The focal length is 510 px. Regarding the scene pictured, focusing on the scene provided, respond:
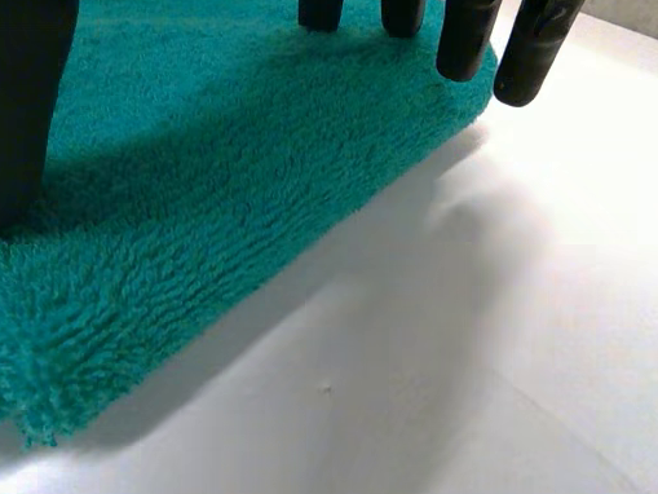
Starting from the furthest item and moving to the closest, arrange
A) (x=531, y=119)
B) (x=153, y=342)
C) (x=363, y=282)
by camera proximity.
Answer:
(x=531, y=119)
(x=363, y=282)
(x=153, y=342)

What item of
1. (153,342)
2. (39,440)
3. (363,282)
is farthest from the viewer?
(363,282)

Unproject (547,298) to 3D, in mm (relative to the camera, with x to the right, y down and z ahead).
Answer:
(70, 16, 167)

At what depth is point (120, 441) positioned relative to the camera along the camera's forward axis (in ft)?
0.343

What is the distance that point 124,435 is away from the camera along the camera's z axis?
0.347ft

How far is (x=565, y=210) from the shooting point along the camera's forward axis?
21.2cm

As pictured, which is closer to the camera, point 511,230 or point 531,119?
point 511,230

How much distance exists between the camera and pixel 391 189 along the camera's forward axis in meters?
0.196

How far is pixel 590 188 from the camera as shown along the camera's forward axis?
23.2cm

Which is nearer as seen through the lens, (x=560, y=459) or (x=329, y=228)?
(x=560, y=459)

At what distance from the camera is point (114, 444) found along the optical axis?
0.104 meters

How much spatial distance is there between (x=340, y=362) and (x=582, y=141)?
0.209 metres

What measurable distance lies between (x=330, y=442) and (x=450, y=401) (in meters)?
0.034

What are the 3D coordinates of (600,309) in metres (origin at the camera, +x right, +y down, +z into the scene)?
(0.087, 0.020, 0.169)

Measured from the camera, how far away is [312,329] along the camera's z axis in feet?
0.449

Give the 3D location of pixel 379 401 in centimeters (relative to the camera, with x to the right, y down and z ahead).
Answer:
(1.2, 3.7, 12.5)

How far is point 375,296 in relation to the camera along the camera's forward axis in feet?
0.495

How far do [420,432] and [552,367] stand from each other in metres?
0.048

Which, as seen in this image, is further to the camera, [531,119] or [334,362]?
[531,119]

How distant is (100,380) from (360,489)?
59 millimetres

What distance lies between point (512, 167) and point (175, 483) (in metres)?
0.191

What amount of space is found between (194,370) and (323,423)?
32 millimetres

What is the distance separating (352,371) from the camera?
13.0cm
